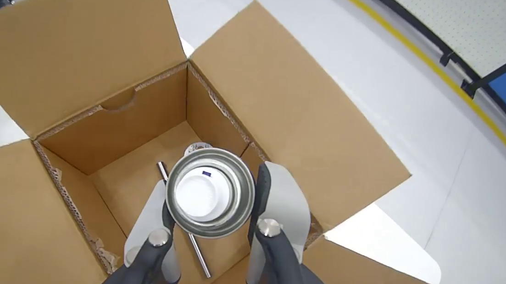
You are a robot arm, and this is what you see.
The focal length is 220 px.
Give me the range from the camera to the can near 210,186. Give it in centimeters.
9.2 centimeters
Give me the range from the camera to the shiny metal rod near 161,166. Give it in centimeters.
40.9 centimeters
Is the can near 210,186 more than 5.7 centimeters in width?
no
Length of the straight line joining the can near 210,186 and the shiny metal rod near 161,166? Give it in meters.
0.336 meters
